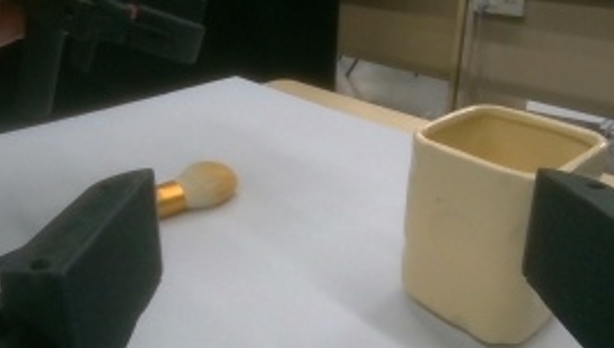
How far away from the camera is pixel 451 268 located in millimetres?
275

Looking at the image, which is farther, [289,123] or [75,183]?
[289,123]

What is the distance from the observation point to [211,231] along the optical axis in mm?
393

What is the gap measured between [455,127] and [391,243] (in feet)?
0.36

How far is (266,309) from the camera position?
0.31 metres

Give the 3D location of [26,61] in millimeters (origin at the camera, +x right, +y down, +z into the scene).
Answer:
(-189, -76, 332)

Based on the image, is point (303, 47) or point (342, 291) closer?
point (342, 291)

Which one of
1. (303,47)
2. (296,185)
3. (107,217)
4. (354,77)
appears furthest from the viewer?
(354,77)

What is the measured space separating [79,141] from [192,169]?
0.21 meters

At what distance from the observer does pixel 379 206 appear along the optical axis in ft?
1.39

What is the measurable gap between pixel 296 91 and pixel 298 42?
884 mm

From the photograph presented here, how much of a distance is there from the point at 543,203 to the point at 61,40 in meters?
0.33

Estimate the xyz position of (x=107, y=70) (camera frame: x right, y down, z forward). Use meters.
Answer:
(-0.441, -0.229, 1.092)

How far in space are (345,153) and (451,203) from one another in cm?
26.2

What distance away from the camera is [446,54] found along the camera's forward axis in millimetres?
1766

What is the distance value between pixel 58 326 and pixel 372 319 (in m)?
0.26

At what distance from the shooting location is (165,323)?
0.993 ft

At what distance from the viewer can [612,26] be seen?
140.7 centimetres

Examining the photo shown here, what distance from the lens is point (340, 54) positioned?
7.041ft

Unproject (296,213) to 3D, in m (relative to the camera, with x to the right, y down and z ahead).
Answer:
(-0.009, 0.032, 0.414)

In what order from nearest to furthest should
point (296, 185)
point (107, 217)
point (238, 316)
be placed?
1. point (107, 217)
2. point (238, 316)
3. point (296, 185)

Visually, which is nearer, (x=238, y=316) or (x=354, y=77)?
(x=238, y=316)

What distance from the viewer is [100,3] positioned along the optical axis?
280 mm
